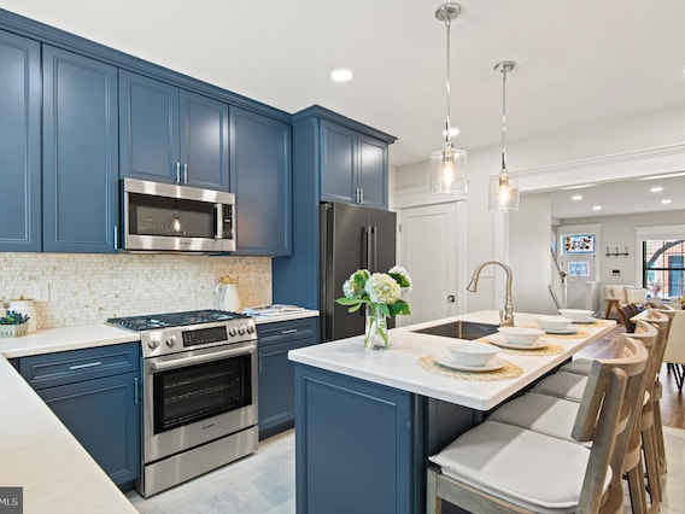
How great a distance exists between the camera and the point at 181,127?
2.72 metres

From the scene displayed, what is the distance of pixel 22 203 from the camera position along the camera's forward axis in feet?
6.84

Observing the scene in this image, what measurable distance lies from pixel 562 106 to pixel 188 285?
10.7ft

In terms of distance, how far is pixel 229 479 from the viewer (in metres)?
2.40

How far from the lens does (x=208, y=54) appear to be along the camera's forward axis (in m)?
2.43

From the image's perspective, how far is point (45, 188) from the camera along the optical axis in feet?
7.07

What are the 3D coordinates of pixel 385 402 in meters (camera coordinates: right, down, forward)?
(0.15, 0.51, 1.42)

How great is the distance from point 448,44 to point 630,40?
1.01 m

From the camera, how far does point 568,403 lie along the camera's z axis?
1.84 metres

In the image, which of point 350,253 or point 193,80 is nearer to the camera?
point 193,80

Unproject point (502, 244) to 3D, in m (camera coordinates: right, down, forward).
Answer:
(1.60, -0.13, 4.15)

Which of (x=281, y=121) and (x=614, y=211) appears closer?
(x=281, y=121)

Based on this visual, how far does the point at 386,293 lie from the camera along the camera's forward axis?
1683 mm

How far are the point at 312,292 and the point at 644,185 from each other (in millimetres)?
5867

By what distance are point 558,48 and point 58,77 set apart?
9.38 feet

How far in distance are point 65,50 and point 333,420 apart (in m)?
2.45

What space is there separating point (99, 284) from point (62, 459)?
85.6 inches

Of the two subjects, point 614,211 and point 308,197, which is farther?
point 614,211

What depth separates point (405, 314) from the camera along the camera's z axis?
1.79 metres

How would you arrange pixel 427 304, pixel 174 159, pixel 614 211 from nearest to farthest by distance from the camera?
pixel 174 159 → pixel 427 304 → pixel 614 211

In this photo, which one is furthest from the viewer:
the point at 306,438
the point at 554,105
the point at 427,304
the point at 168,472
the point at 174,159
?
the point at 427,304

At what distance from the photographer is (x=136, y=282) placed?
2.82 metres

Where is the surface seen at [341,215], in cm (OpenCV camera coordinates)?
(-1, -34, 331)
